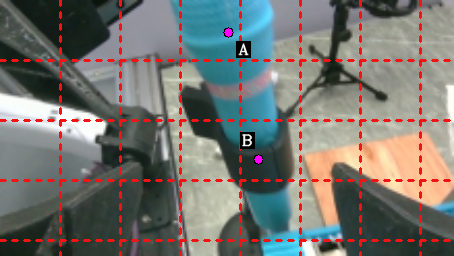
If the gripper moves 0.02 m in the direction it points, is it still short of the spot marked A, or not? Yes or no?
Yes
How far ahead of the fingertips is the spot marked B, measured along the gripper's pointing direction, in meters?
0.024
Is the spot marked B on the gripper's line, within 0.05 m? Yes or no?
Yes
